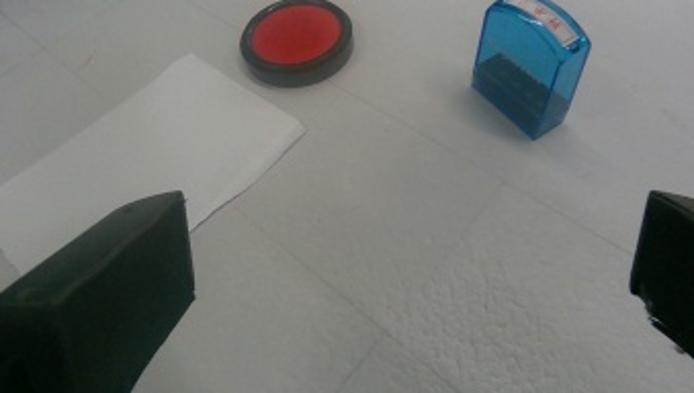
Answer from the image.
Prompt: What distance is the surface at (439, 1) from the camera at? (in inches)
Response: Looks like 11.3 inches.

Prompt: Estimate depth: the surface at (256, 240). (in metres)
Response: Close to 0.215 metres.

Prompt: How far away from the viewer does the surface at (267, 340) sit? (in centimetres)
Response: It's about 19.1 centimetres away.

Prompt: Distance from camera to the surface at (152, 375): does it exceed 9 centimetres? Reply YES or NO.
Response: YES

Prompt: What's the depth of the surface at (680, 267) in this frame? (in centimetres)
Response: Approximately 7.7 centimetres.

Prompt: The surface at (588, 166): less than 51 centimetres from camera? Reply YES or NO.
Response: YES

